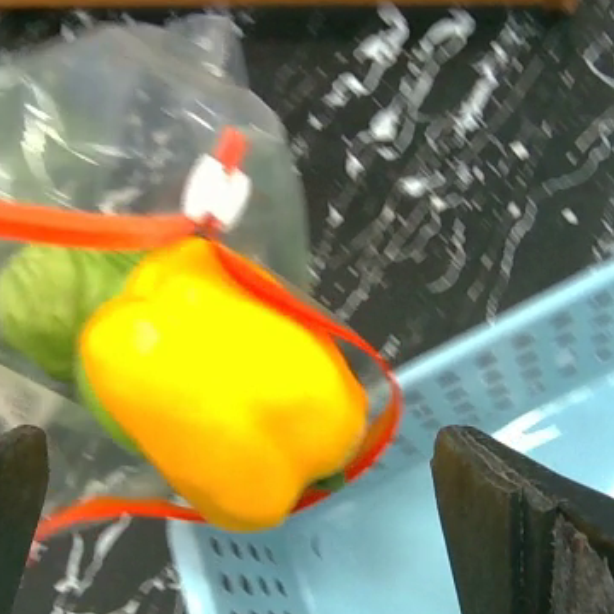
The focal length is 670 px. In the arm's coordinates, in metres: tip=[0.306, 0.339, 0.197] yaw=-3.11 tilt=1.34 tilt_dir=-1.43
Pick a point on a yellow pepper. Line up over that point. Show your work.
Yellow pepper: pixel (244, 406)
Spot straight below the gripper: (421, 552)
Offset right in the image ≈ -0.010 m
Offset up in the image ≈ 0.016 m
Image right, in the arm's axes = (cos(yaw), sin(yaw)) = (cos(-3.11), sin(-3.11)) = (-1.000, -0.032)
Image up, in the arm's axes = (-sin(yaw), cos(yaw)) = (0.032, -1.000)
Move = offset right × image right + offset up × image up = -0.010 × (-1.000, -0.032) + 0.016 × (0.032, -1.000) = (0.011, -0.016) m
Target = tip + move = (0.306, 0.339) + (0.011, -0.016) = (0.317, 0.323) m
Length of the move = √(0.011² + (-0.016)²) = 0.019 m
Already lined up (within 0.02 m)? 0.019 < 0.02, so yes
